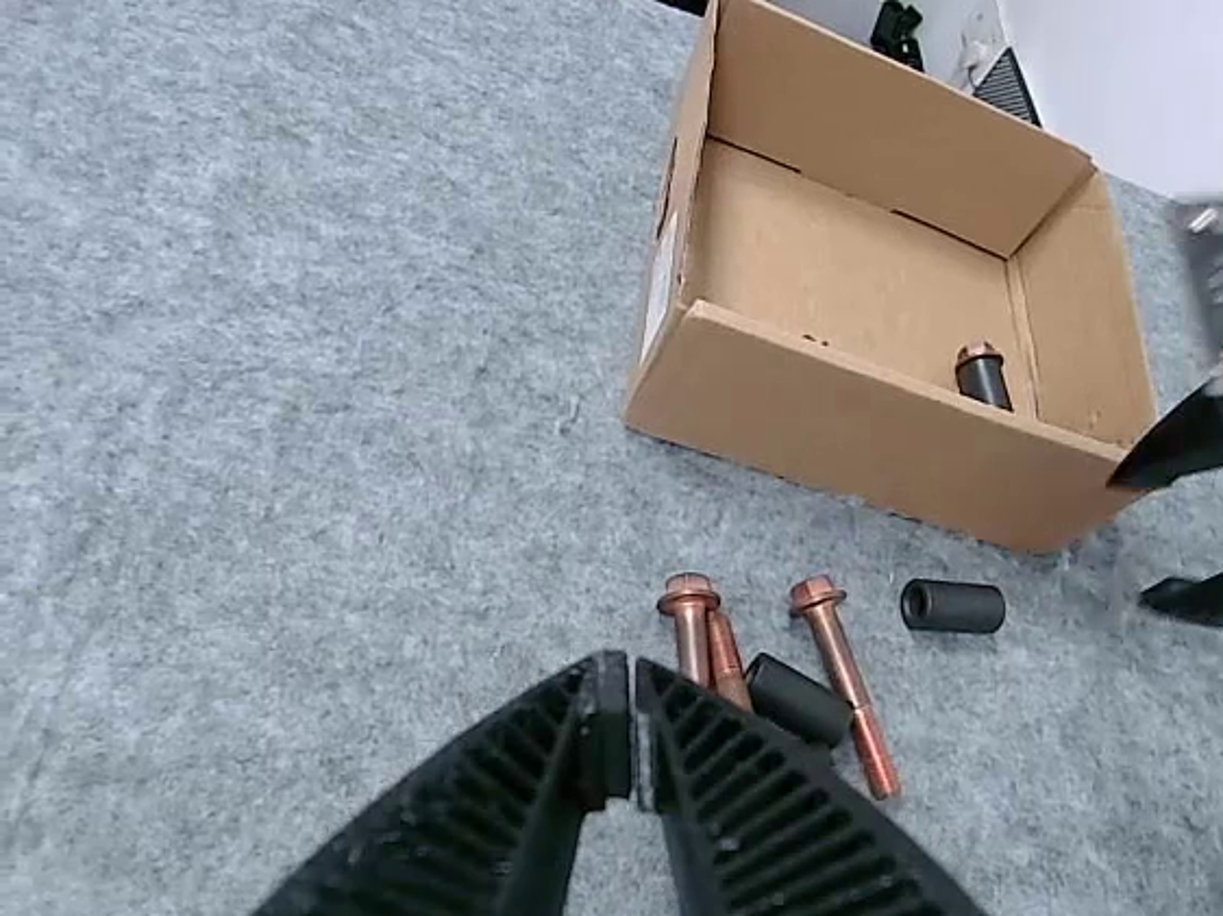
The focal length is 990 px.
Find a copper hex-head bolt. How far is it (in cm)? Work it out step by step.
Position in the image: (814, 599)
Opposite edges: (807, 579), (900, 787)
Apparent size = sqrt((900 - 807)**2 + (787 - 579)**2) = 228 px
Actual size ~ 7.2 cm
Distance = focal length * actual size / apparent size = 990 * 7.2 / 228 = 31.3 cm
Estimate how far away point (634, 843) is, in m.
0.287
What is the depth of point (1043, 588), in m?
0.386
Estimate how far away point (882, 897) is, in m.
0.088
